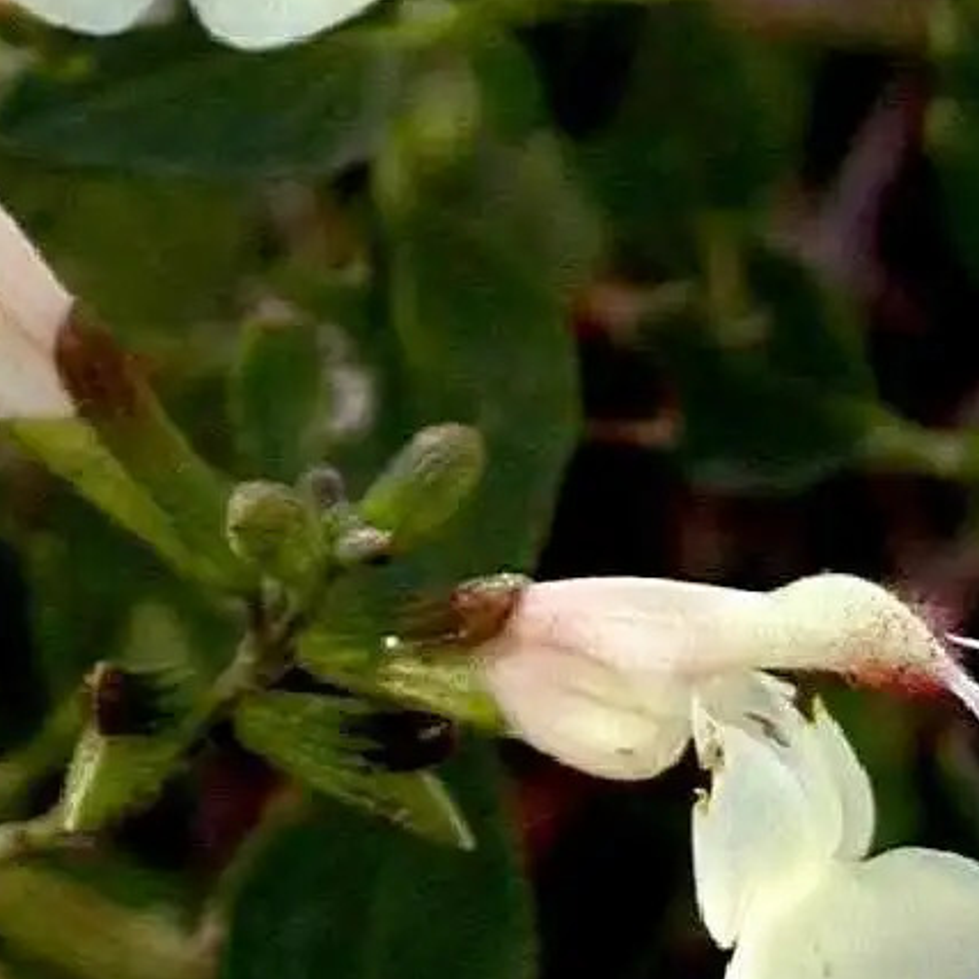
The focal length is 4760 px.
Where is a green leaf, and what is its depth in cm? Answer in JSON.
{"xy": [482, 303], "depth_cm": 19.9}
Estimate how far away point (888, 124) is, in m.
0.265
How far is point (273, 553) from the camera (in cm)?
16.9
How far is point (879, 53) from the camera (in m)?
0.272
